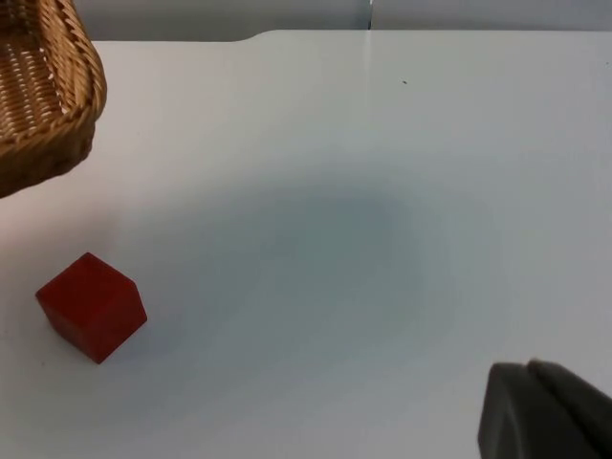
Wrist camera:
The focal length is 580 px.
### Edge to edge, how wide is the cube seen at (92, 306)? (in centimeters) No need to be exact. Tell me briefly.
7 centimeters wide.

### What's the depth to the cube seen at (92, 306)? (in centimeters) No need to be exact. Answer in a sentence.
I'd say 40 centimeters.

